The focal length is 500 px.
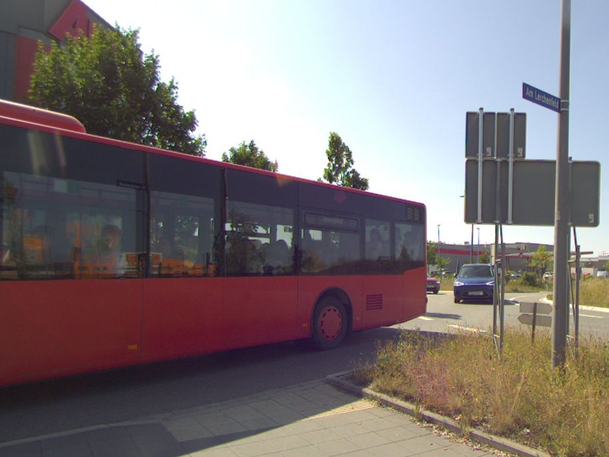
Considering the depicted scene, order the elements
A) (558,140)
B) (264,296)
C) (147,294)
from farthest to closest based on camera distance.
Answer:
(264,296)
(147,294)
(558,140)

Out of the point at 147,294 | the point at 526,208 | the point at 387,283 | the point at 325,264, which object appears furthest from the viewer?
the point at 387,283

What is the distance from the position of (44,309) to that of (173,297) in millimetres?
1465

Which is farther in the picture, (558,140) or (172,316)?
(172,316)

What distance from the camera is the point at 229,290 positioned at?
7249 millimetres

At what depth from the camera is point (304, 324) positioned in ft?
27.3

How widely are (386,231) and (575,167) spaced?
4.37 metres

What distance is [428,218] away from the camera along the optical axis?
11.2m

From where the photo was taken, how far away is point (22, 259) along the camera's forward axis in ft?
22.9

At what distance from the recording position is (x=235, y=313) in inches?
287

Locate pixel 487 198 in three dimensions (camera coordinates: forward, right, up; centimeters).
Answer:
(685, 258, 42)

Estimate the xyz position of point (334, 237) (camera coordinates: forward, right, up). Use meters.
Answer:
(9.13, 0.56, -0.15)

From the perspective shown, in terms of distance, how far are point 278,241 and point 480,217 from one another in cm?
466

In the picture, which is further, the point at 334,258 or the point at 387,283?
the point at 387,283

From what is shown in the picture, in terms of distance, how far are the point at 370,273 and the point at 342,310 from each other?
102 cm

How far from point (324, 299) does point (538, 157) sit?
13.5 feet

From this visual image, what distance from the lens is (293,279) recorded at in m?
8.17

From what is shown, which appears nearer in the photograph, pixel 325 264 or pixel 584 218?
pixel 584 218

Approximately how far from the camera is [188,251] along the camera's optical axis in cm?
711

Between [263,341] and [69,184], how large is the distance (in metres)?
3.44

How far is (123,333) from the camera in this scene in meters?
6.13

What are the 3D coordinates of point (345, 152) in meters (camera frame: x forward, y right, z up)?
(18.97, 1.55, 2.74)

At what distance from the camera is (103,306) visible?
5.99m
